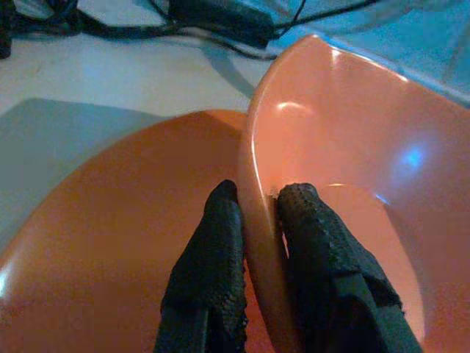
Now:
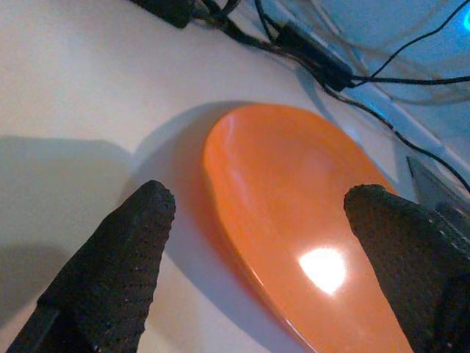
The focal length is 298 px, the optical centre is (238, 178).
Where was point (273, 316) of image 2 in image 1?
out of view
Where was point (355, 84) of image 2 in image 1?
[279, 34]
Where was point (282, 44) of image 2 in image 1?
[177, 16]
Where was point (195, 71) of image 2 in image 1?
[33, 118]
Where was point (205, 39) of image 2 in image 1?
[53, 57]
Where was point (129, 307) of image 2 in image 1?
on the gripper
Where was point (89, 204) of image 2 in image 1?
out of view
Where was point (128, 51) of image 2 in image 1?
out of view
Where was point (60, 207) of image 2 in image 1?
out of view
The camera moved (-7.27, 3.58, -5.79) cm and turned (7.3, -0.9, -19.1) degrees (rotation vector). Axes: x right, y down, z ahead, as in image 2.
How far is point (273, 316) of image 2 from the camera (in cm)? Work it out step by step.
Match in image 1: out of view, so can't triangulate
Depth by eye ≈ 13.4 cm
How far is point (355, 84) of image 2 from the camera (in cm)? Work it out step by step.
Match in image 1: (279, 34)
Lens distortion: small
With the camera's turn undone = (279, 34) rotated by (-7.3, 0.9, 19.1) degrees = (319, 98)
Disparity in x = 319 − 355 = -36 px
Pixels from centre = 319 − 238 = 81 px
Depth = (focal length × move right − pixels from centre × move ahead) / disparity = (298 × (-7.27) − 81 × (-5.79)) / (-36) = (-2166.46 − (-468.99)) / (-36) = -1697.47 / (-36) = 47.2 cm
